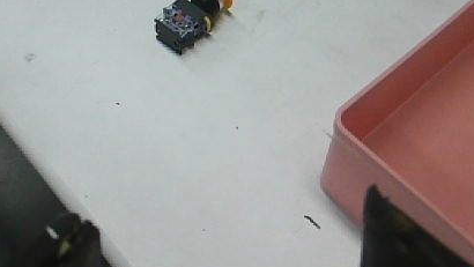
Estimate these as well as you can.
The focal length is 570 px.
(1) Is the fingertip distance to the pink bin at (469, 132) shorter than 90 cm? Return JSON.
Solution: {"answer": true}
